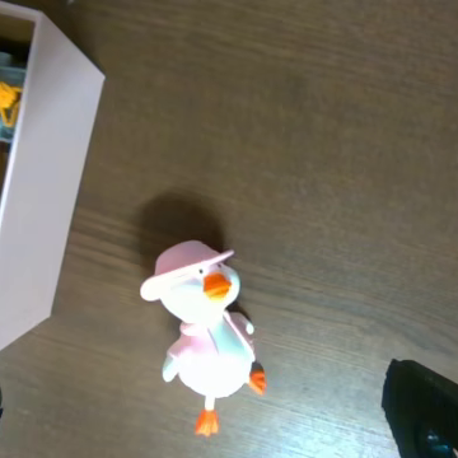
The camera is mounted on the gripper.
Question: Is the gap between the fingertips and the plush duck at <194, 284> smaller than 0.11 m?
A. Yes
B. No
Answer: B.

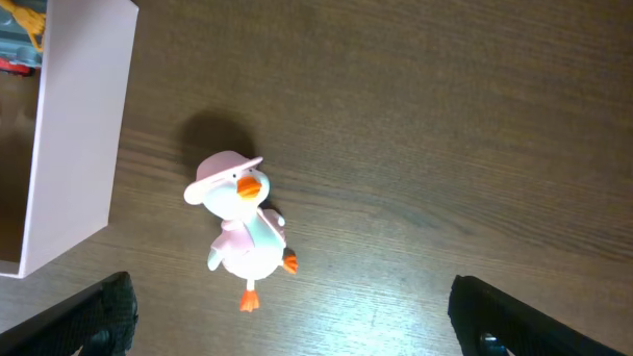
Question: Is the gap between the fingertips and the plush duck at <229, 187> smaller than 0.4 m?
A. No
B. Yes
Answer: B.

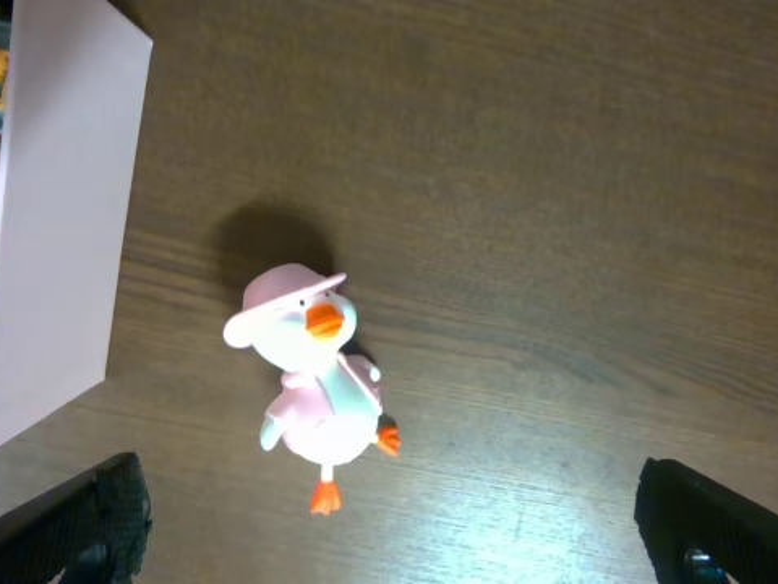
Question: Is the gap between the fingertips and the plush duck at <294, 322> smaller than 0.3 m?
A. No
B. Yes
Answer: B.

